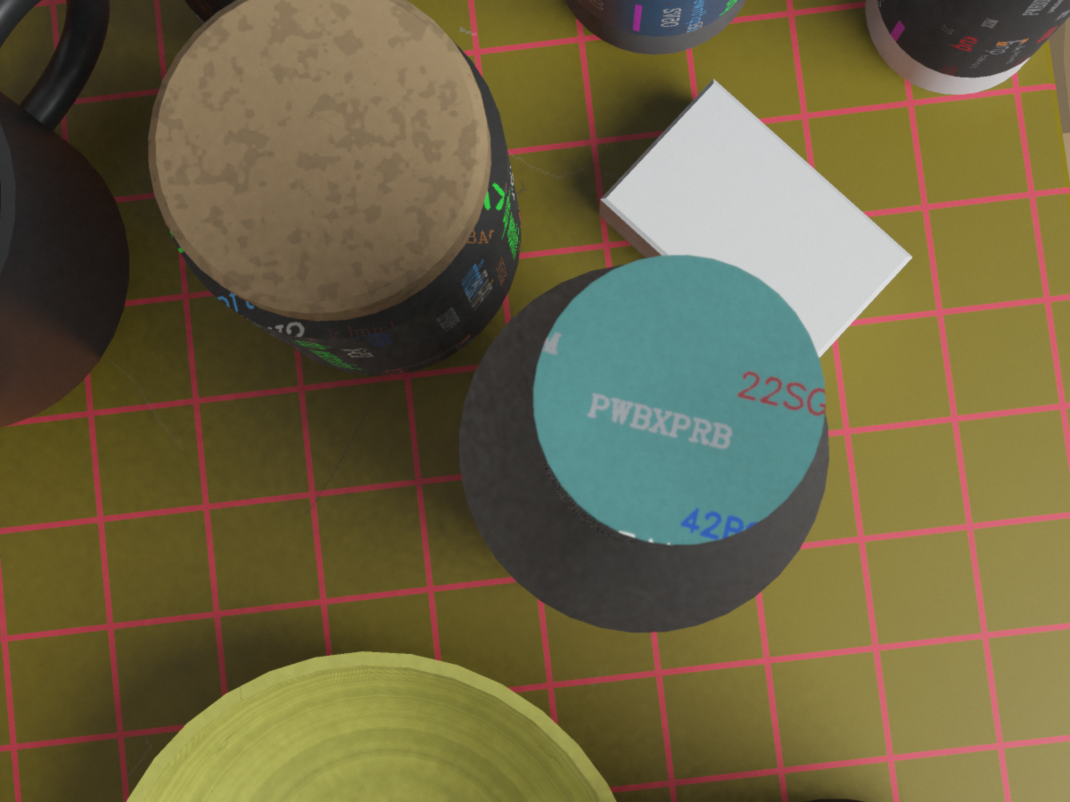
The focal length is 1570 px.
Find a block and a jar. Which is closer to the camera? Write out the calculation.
Block: pixel (753, 214), depth ≈ 37.3 cm
Jar: pixel (339, 179), depth ≈ 29.7 cm
Depths: 29.7 < 37.3
Closer to the camera: jar
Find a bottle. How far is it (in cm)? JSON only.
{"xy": [647, 443], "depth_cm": 16.1}
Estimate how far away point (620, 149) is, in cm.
39.8
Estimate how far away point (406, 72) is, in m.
0.30
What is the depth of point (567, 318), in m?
0.16
